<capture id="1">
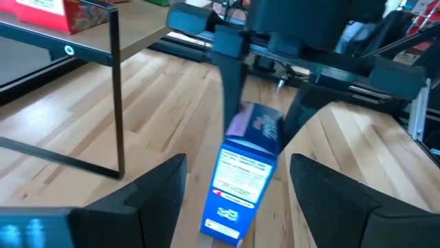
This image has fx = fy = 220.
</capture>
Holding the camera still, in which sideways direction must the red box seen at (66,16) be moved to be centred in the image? right
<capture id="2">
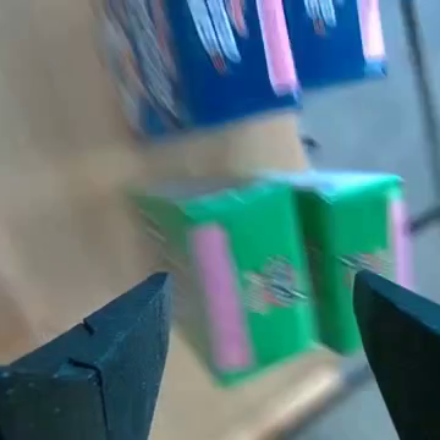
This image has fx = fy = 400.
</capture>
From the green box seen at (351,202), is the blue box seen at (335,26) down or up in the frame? up
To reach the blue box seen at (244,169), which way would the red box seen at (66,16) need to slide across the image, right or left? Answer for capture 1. right
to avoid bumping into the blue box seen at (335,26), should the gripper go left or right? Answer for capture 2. left
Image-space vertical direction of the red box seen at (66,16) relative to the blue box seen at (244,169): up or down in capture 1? up
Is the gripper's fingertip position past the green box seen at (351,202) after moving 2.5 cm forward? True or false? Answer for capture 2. false
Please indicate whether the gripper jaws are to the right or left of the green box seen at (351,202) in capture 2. left
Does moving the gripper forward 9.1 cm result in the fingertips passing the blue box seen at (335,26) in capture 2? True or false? true
